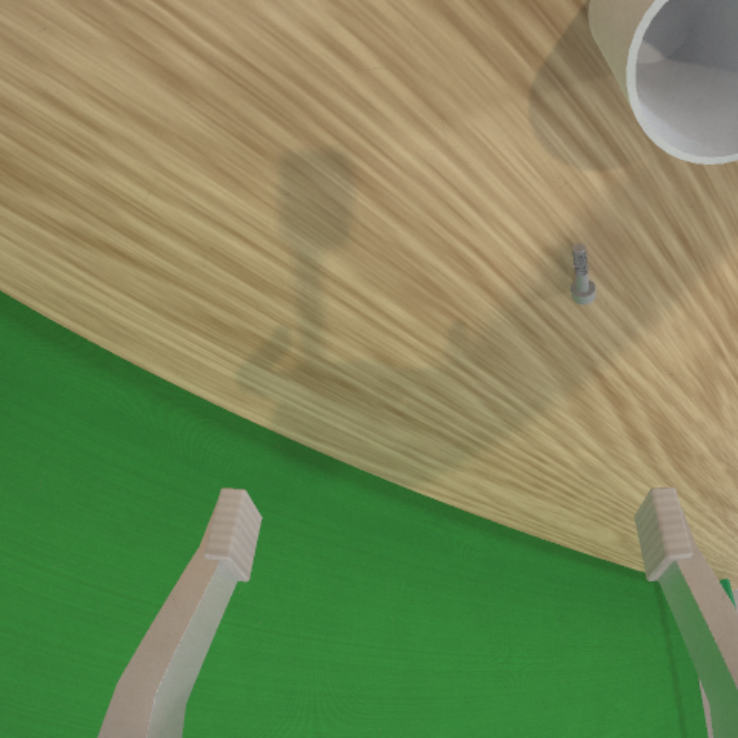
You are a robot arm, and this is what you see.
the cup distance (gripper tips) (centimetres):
20.0
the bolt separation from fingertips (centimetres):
20.4
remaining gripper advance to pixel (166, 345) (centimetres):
17.6
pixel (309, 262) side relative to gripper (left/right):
left
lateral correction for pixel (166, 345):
left
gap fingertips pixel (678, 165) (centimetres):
22.3
